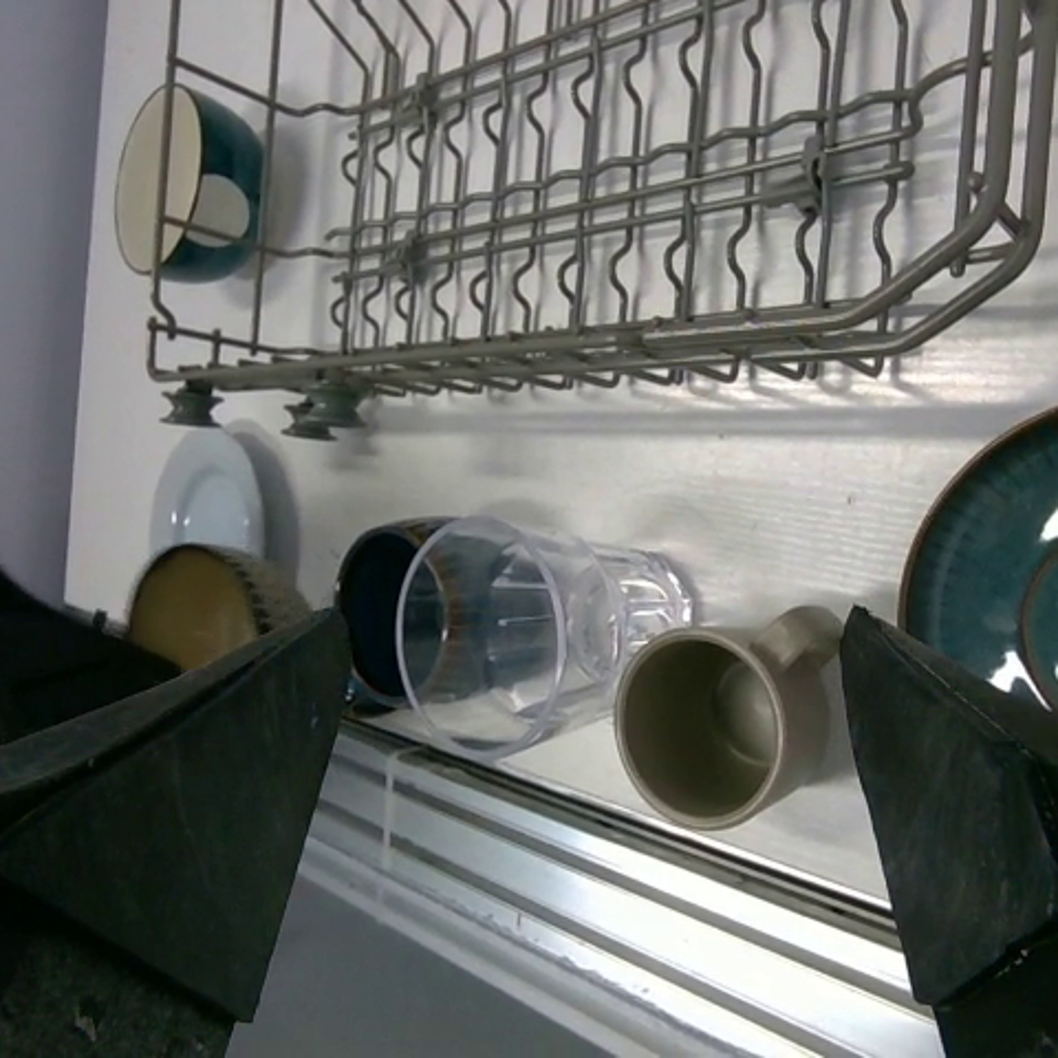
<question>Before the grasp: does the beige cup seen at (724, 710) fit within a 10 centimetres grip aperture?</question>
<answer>yes</answer>
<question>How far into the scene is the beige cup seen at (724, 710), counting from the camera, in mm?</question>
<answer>329</answer>
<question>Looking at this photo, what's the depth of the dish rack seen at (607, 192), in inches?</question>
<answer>15.0</answer>
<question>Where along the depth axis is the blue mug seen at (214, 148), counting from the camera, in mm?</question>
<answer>493</answer>
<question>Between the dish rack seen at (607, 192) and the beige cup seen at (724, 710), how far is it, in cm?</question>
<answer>22.7</answer>
